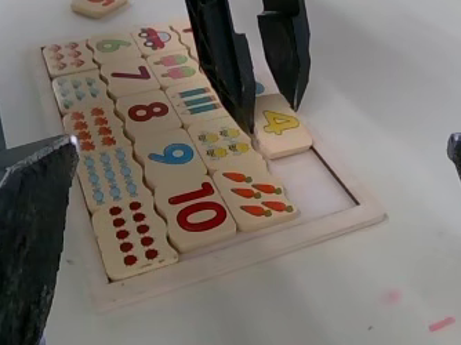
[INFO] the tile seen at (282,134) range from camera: 0.273 m
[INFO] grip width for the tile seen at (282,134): 0.024 m
